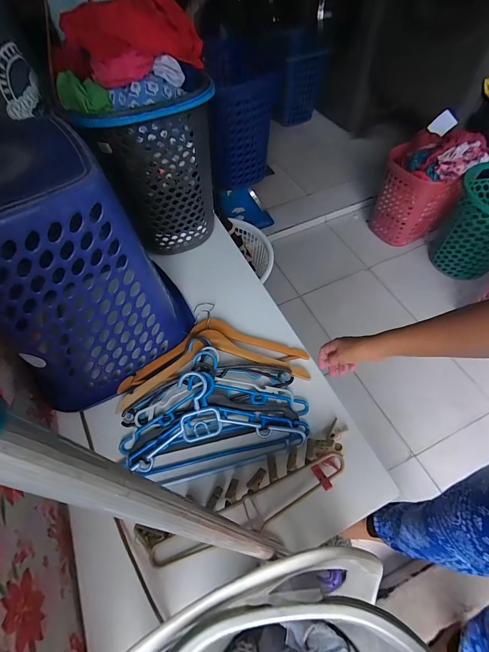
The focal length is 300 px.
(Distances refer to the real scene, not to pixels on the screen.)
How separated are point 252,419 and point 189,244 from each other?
55.4cm

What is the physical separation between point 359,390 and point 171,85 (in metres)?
1.130

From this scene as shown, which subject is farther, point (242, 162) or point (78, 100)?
point (242, 162)

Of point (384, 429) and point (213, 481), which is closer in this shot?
point (213, 481)

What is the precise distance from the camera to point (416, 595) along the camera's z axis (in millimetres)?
791

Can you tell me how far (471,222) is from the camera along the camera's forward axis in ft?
3.943

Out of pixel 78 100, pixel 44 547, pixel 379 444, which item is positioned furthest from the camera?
pixel 379 444

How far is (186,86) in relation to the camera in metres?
0.678

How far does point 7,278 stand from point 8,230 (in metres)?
0.072

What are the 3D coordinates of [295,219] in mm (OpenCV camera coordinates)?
(313, -655, 1854)

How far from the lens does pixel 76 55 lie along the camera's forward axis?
0.633m

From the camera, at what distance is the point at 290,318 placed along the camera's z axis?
1416mm

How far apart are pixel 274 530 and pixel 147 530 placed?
0.760 ft

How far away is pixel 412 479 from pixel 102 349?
104.8 cm

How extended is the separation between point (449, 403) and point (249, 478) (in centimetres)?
99.8

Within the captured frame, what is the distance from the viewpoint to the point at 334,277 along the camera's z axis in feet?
5.212

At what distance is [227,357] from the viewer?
720mm

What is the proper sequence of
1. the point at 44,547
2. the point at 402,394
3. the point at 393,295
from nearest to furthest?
the point at 44,547 → the point at 402,394 → the point at 393,295

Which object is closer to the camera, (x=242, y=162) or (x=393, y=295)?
(x=242, y=162)

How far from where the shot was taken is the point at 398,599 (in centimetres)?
78.8

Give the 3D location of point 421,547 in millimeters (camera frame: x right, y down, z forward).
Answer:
(361, 454, 612)

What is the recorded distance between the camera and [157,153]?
665 mm

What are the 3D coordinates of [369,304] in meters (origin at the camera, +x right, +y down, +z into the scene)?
(0.599, -0.101, 1.436)
